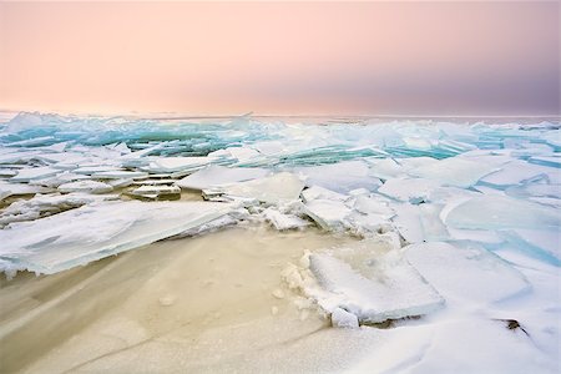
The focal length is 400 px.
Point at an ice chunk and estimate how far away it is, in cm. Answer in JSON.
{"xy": [372, 289], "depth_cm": 210.7}
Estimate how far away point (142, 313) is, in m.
2.018
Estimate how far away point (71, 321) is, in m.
1.979
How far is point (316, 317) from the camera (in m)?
1.976
